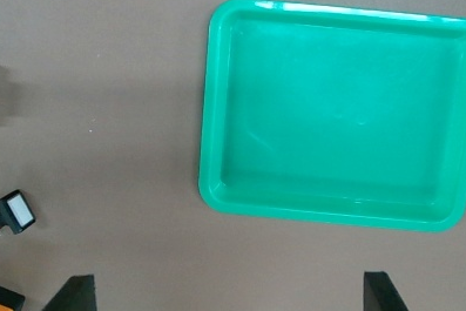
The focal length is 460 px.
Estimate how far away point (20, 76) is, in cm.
57.4
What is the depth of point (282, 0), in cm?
54.8
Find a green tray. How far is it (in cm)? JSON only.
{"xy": [342, 116], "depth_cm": 57.0}
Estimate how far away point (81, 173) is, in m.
0.59
